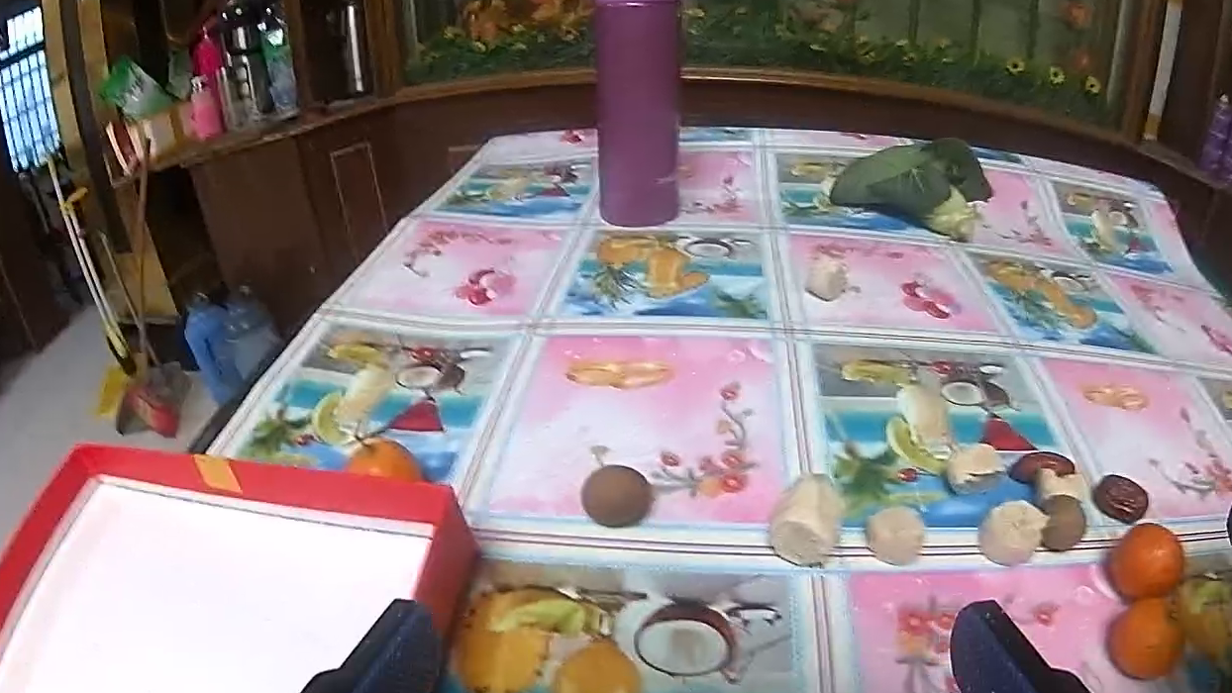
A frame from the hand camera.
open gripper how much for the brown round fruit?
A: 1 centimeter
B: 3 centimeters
B: 3 centimeters
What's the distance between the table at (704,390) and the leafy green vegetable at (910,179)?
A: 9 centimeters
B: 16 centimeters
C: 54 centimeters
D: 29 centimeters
D: 29 centimeters
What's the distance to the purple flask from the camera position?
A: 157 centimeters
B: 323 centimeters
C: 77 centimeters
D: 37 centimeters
D: 37 centimeters
